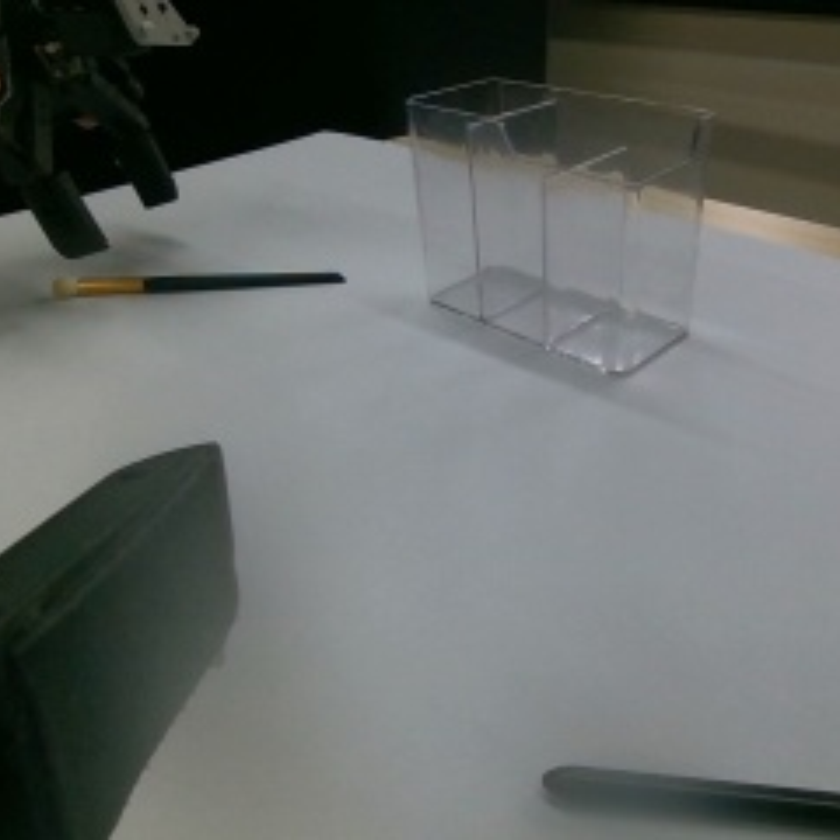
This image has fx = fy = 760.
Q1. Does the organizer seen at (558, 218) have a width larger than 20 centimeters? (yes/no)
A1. no

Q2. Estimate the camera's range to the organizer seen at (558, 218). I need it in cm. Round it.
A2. 31

